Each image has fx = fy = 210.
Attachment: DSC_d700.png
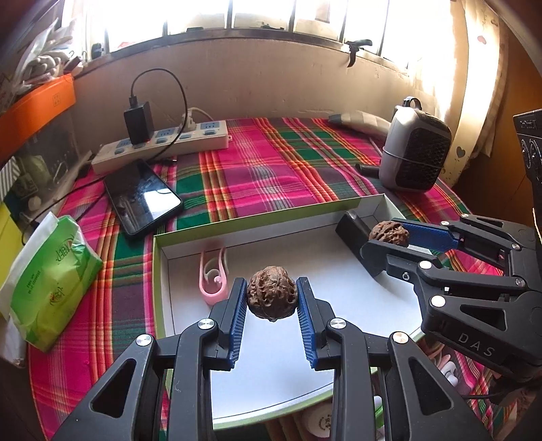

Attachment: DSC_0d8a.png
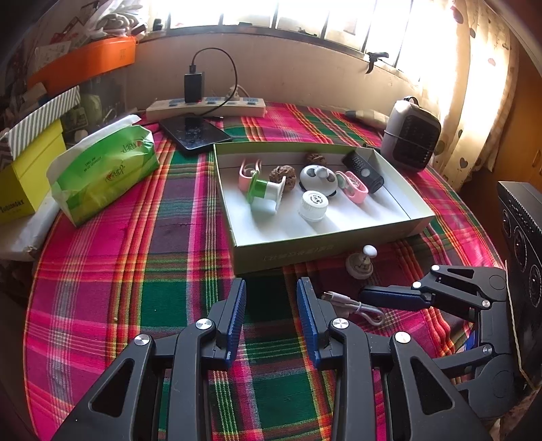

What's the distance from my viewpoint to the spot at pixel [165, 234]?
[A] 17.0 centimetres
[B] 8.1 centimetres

[A]

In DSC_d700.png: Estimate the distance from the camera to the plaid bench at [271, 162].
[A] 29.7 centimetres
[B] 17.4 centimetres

[A]

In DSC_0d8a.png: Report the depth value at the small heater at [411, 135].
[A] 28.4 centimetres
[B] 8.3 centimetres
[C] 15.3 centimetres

[A]

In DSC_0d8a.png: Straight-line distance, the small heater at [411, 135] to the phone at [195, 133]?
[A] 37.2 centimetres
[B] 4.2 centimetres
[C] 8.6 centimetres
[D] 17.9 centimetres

[A]

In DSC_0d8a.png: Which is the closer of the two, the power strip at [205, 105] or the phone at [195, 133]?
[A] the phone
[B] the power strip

[A]

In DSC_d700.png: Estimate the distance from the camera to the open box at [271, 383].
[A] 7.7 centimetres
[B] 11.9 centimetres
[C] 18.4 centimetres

[B]

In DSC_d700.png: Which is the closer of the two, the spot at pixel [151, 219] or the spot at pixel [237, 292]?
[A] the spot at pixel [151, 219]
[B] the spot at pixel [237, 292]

[B]

